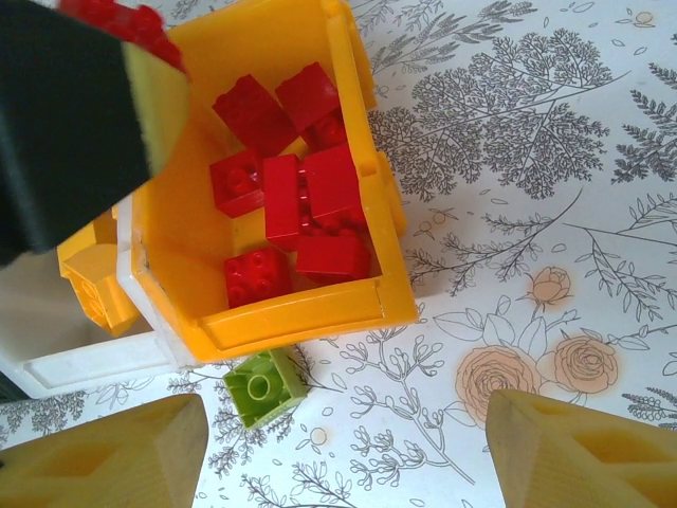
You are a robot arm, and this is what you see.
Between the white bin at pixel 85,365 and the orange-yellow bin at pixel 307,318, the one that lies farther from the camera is the white bin.
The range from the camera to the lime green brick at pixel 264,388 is 23 centimeters.
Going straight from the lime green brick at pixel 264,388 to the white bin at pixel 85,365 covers 11 centimeters.
